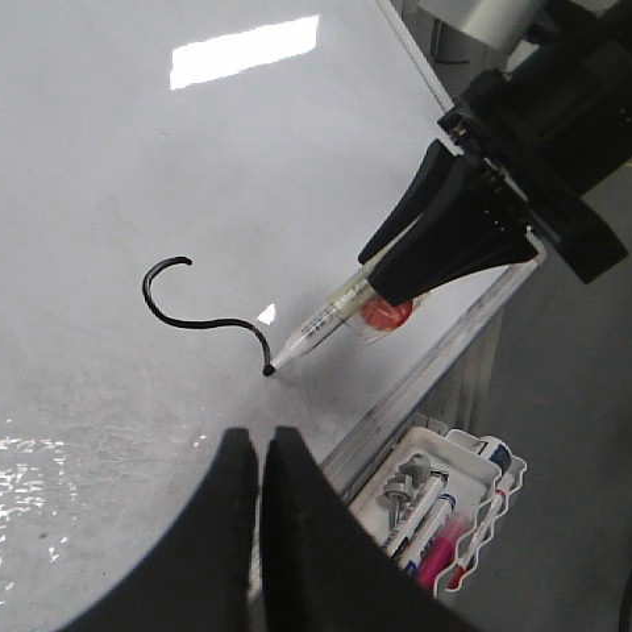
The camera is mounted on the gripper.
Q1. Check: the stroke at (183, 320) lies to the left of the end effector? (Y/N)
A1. Y

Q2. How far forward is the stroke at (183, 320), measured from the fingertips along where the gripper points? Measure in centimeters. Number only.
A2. 21.1

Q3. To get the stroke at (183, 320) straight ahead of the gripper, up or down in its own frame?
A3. down

